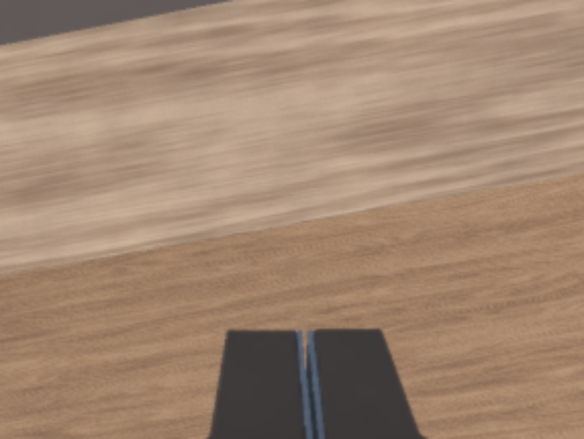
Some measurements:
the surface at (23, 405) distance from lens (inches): 52
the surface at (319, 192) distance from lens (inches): 20
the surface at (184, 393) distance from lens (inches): 52
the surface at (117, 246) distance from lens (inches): 21
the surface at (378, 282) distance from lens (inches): 50
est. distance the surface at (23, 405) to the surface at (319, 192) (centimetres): 91
